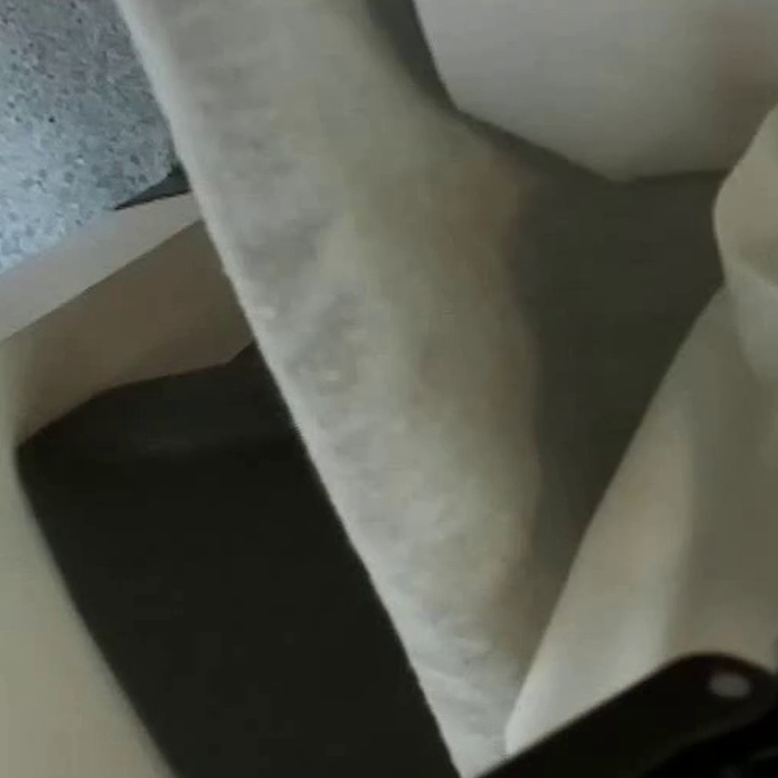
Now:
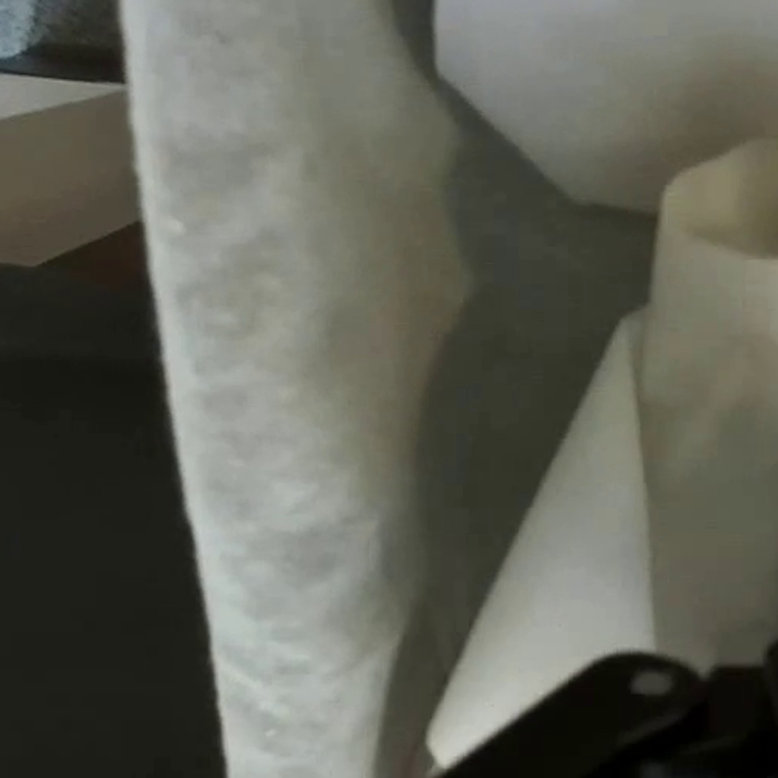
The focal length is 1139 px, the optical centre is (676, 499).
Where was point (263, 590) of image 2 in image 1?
[431, 597]
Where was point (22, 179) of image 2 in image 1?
[196, 288]
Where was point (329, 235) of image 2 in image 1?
[396, 280]
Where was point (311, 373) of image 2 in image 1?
[415, 402]
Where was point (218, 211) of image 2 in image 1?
[297, 289]
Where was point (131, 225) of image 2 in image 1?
hidden
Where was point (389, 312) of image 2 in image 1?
[473, 329]
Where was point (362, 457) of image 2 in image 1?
[483, 461]
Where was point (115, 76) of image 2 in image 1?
hidden
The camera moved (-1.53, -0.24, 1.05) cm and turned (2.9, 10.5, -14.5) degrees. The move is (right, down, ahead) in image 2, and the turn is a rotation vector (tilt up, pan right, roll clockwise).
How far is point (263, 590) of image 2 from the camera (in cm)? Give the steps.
Same point in image 1: (431, 597)
Lens distortion: small
With the camera's turn undone = (431, 597) rotated by (-2.9, -10.5, 14.5) degrees = (176, 566)
Disparity in x = 176 - 263 = -87 px
Pixels from centre = 176 - 676 = -500 px
Depth = (focal length × move right - pixels from centre × move ahead) / disparity = (1139 × (-1.53) - (-500) × 1.05) / (-87) = (-1742.67 - (-525)) / (-87) = -1217.67 / (-87) = 14.0 cm
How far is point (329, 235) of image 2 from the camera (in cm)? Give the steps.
Same point in image 1: (396, 280)
Lens distortion: small
With the camera's turn undone = (396, 280) rotated by (-2.9, -10.5, 14.5) degrees = (230, 234)
Disparity in x = 230 - 329 = -99 px
Pixels from centre = 230 - 676 = -446 px
Depth = (focal length × move right - pixels from centre × move ahead) / disparity = (1139 × (-1.53) - (-446) × 1.05) / (-99) = (-1742.67 - (-468.3)) / (-99) = -1274.37 / (-99) = 12.9 cm
